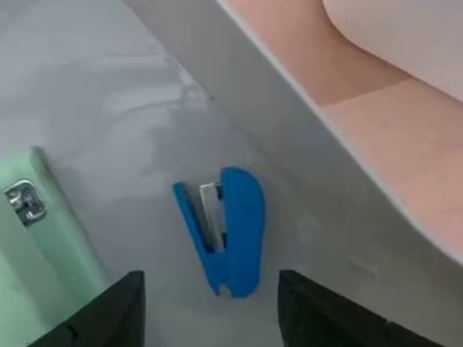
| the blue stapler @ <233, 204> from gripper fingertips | 35 mm |
